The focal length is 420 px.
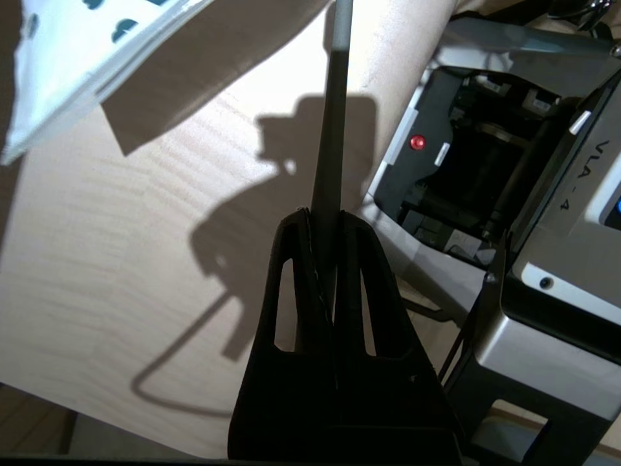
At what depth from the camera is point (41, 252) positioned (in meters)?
0.262

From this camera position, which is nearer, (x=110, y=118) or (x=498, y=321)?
(x=110, y=118)

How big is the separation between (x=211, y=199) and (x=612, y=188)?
0.946 ft

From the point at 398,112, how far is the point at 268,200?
95mm

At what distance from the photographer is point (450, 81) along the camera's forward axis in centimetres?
74.7

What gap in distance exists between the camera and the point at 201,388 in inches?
11.40

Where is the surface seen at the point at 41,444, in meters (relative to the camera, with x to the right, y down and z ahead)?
(-0.658, 0.515, 0.974)

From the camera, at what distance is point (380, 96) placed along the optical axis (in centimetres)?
24.8

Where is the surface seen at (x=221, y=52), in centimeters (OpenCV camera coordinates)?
(-5.1, -10.3, 23.8)

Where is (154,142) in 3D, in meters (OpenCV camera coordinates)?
(-0.094, -0.055, 0.247)

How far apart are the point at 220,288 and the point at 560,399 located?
32.9cm

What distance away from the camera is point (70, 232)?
0.849 ft

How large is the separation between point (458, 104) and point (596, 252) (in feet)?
1.927

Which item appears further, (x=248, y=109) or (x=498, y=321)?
(x=498, y=321)

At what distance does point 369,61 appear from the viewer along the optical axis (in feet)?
0.791

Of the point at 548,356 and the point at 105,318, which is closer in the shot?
the point at 105,318

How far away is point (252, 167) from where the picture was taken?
25.4 cm

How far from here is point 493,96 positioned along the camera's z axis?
2.642ft

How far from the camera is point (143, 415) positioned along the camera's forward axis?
0.963 feet

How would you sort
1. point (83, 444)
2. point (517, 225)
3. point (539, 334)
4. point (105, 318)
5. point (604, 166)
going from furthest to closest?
point (83, 444)
point (517, 225)
point (539, 334)
point (604, 166)
point (105, 318)

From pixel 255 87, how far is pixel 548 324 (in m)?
0.319

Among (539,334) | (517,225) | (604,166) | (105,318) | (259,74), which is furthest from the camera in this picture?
(517,225)

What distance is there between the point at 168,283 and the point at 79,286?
0.060 metres
